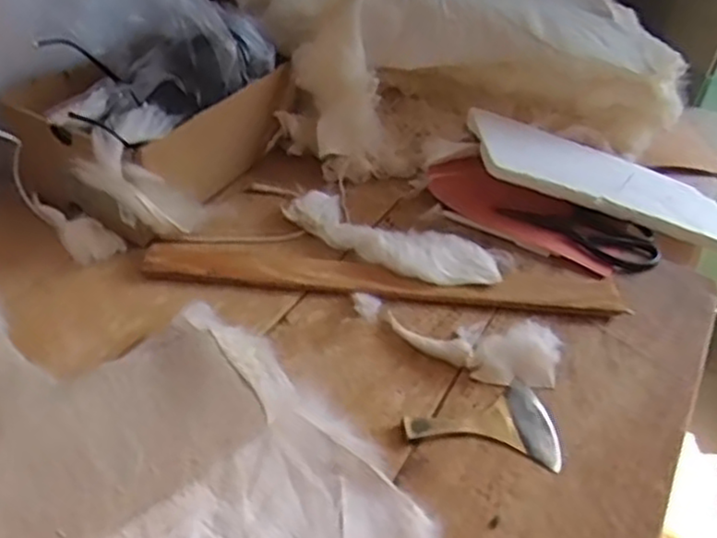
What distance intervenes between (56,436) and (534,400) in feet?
1.339

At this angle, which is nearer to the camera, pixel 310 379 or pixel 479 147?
pixel 310 379

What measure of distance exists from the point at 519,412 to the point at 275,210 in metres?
0.356

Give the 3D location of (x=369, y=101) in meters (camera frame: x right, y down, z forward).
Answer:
(0.014, -0.212, 0.883)

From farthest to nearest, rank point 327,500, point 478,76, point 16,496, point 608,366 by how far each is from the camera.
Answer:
point 478,76 > point 608,366 > point 327,500 > point 16,496

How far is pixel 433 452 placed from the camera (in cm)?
60.6

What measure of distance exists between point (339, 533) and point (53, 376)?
0.284m

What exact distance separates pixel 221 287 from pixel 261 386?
0.171 meters

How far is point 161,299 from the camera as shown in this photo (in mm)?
703

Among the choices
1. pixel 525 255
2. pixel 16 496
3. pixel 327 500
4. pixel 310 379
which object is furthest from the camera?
pixel 525 255

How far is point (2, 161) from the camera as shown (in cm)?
79.7

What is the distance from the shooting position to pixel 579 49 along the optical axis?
0.908 m

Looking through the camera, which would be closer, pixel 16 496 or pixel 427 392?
pixel 16 496

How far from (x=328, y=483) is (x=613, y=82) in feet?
2.277

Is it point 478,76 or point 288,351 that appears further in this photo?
point 478,76

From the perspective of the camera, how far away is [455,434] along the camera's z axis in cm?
61.8

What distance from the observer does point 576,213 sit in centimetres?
85.7

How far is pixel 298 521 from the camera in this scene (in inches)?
20.94

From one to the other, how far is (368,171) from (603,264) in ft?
0.990

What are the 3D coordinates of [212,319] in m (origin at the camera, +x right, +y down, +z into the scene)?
(-0.136, 0.047, 0.658)

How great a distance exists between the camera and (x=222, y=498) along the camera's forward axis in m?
0.539

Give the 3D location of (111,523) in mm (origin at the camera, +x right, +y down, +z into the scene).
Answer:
(-171, 175, 492)

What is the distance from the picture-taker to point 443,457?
60.6cm
